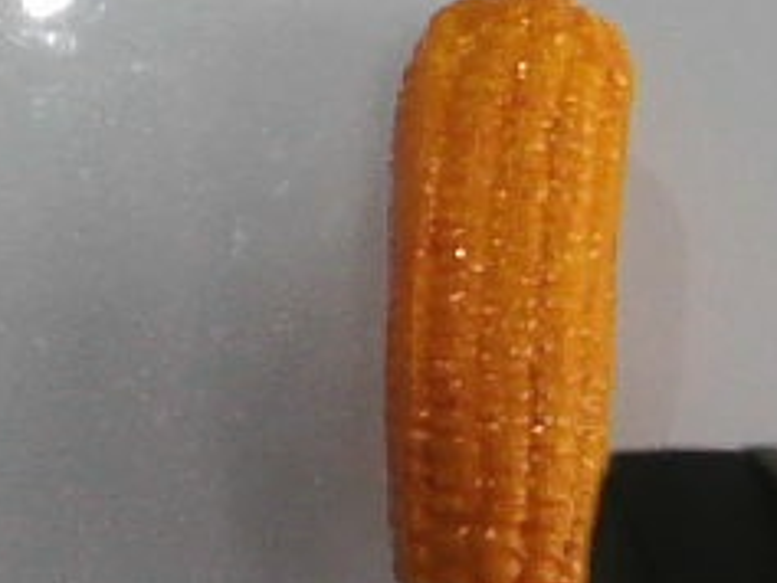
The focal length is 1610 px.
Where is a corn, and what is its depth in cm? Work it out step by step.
Location: (519, 80)
Edge pixels: (387, 339), (613, 353)
Apparent size = √((613 − 387)² + (353 − 339)²) = 226 px
Real size ≈ 4.1 cm
Distance from the camera = focal length × real size / apparent size = 1610 × 4.1 / 226 = 29.2 cm
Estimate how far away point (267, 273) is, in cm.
34.7
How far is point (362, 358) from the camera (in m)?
0.337
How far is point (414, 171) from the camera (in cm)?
30.9
